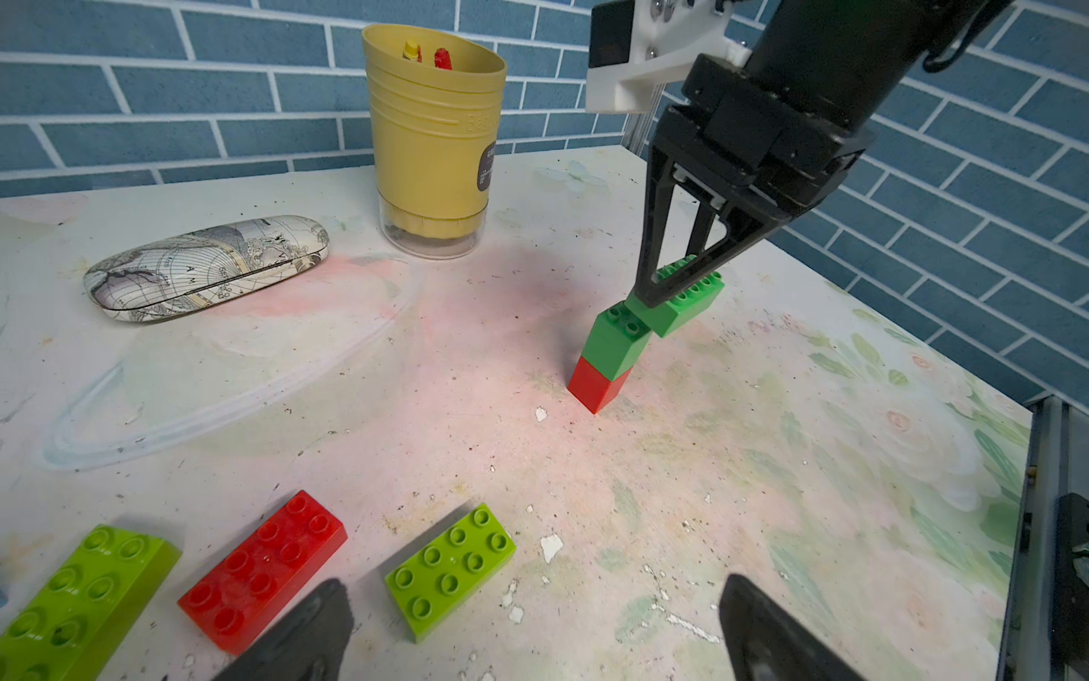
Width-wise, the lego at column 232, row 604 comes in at 3.6 cm.
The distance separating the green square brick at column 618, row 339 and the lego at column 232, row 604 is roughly 24.6 cm.
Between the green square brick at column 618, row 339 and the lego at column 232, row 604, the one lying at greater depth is the green square brick.
